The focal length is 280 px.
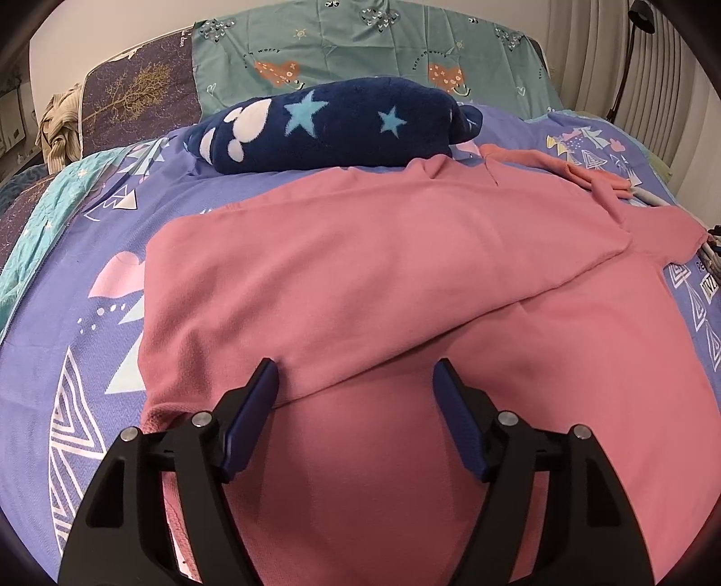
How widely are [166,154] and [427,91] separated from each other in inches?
18.63

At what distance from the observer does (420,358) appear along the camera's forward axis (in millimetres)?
116

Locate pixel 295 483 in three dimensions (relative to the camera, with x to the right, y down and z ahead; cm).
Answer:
(-2.2, 6.8, 8.1)

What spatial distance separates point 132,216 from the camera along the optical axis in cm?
25.2

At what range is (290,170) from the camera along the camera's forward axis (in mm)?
269

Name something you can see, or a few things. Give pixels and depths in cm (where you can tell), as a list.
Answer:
- pink garment (383, 279): 14.3 cm
- purple patterned bedspread (67, 315)

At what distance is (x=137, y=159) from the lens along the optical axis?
0.355 m

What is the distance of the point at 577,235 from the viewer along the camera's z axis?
0.179 m

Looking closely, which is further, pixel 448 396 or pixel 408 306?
pixel 408 306

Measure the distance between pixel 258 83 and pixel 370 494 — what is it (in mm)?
966

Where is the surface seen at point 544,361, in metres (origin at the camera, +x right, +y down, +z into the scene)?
(0.090, 0.033, 0.109)

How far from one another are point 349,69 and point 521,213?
834mm

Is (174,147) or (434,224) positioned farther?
(174,147)

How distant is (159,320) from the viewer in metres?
0.121

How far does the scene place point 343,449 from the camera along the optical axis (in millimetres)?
90

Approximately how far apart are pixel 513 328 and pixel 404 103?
0.204 m

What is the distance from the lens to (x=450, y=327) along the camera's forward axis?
0.122 m

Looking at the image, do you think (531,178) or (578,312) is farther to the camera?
(531,178)
